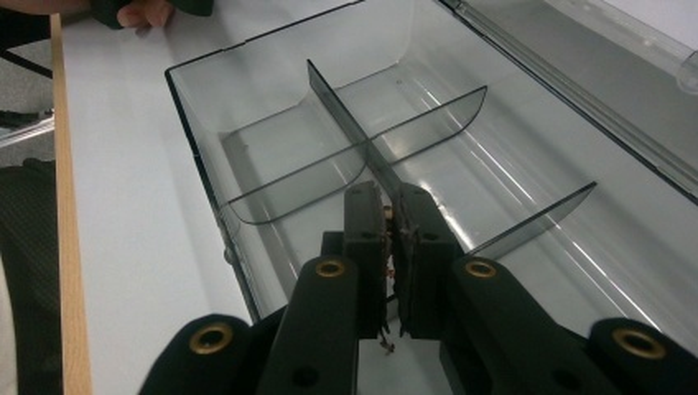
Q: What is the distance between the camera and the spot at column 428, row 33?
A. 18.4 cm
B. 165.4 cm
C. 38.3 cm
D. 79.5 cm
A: A
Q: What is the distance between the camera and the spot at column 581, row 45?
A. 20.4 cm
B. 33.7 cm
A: A
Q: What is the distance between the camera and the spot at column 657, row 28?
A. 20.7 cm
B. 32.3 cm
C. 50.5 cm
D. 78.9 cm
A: A
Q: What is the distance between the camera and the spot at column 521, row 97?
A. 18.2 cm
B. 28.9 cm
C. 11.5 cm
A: A
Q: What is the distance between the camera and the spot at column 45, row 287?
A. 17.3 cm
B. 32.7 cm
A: A
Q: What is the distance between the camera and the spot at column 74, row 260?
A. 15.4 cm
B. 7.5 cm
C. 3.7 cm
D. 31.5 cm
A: A
